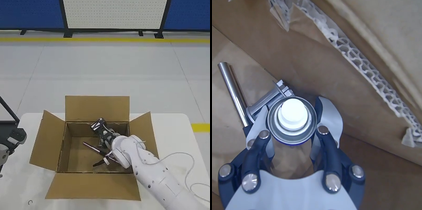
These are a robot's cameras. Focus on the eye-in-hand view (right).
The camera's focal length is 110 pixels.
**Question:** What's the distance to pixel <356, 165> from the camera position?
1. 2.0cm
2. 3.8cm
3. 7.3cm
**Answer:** 3

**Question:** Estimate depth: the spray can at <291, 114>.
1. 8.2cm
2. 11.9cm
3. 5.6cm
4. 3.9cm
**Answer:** 1

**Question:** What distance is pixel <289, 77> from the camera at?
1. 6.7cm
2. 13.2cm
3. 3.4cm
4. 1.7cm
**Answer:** 2

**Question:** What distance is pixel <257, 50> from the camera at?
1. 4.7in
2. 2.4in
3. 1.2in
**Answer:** 1

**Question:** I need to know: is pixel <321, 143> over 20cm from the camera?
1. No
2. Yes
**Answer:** 1

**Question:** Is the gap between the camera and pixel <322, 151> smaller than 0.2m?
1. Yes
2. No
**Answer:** 1

